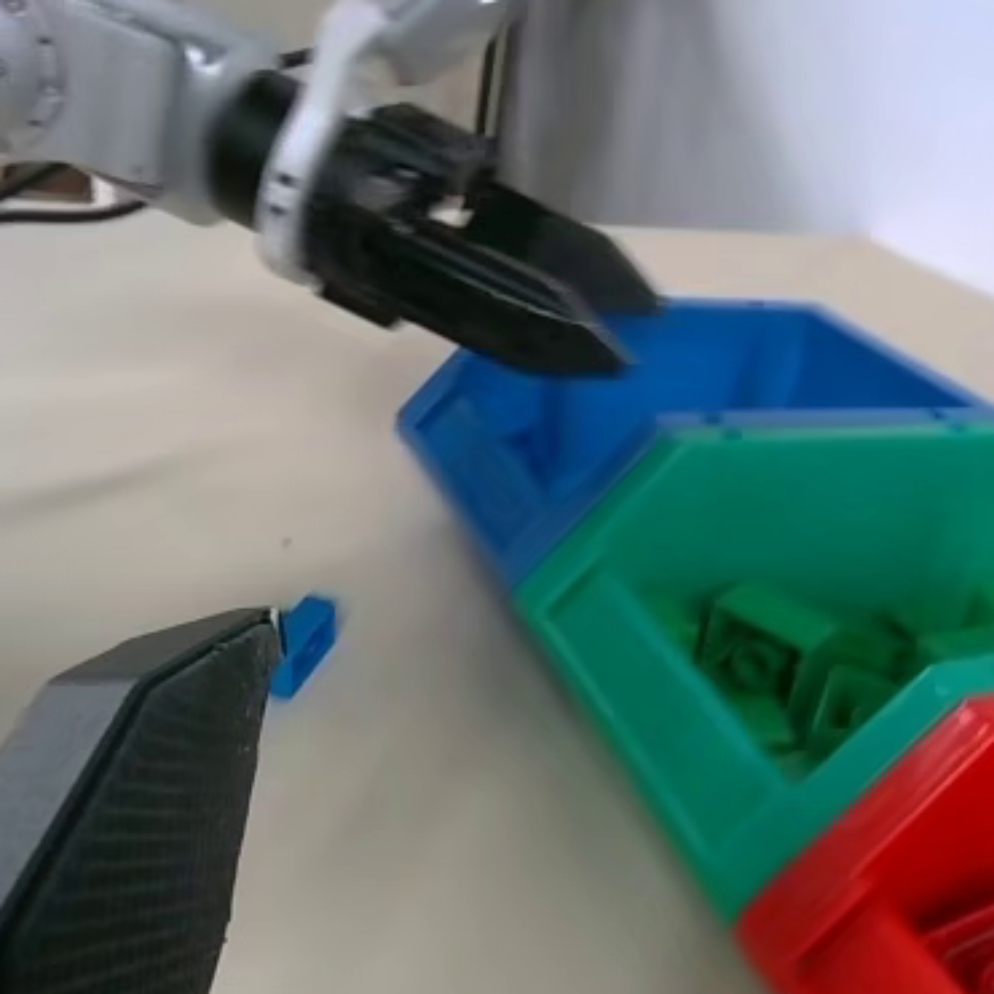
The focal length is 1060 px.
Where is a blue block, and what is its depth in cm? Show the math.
Location: (312, 620)
Endpoints: (300, 687), (312, 596)
Size in pixels = √((312 - 300)² + (687 - 596)²) = 92 px
True size ≈ 2.7 cm
Depth = focal length · true size / size in pixels = 1060 · 2.7 / 92 = 31.1 cm
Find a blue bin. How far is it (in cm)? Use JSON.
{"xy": [502, 456], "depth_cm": 33.1}
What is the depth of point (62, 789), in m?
0.065
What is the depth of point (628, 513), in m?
0.289
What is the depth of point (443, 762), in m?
0.278
